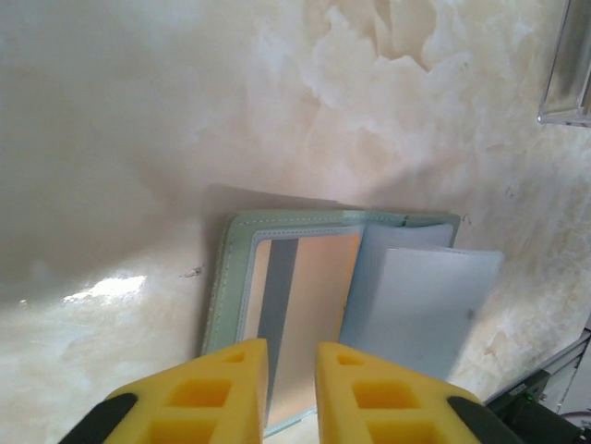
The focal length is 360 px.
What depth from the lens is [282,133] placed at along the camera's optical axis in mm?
129

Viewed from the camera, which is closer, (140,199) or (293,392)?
(140,199)

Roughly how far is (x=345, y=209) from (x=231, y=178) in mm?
59

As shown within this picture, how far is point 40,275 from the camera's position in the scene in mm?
98

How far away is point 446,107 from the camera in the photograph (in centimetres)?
18.0

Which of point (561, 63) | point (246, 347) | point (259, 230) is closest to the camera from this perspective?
point (246, 347)

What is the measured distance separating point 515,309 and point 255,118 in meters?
0.34

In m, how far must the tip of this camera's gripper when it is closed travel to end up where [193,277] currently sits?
0.05

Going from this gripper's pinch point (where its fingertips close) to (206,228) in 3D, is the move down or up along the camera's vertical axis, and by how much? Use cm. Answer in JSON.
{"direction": "up", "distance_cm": 3.3}

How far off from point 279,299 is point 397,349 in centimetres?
7.7

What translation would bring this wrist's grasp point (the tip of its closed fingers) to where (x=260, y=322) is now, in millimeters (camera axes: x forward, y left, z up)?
(45, 12, -3)

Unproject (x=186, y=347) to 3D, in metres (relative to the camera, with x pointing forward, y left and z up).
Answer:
(0.134, 0.038, -0.045)

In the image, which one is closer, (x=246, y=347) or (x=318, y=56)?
(x=246, y=347)

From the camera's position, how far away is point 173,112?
105mm

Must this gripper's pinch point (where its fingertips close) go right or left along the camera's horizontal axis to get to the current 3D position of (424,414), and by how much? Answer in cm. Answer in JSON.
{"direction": "right", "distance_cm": 2.1}

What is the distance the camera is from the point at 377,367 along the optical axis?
74 mm

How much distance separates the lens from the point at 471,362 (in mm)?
315

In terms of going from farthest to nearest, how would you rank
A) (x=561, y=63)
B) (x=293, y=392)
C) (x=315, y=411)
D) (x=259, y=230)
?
(x=561, y=63)
(x=315, y=411)
(x=293, y=392)
(x=259, y=230)

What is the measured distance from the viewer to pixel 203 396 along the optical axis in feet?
0.24

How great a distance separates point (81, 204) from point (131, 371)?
0.06m

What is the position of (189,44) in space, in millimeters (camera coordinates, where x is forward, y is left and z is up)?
(102, 28, 51)

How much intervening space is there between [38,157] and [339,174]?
104 millimetres

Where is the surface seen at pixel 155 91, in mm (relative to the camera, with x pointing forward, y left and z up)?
(100, 37, 37)

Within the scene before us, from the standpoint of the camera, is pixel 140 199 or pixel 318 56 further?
pixel 318 56

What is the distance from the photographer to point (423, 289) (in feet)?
0.56

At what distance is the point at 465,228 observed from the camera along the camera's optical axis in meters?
0.23
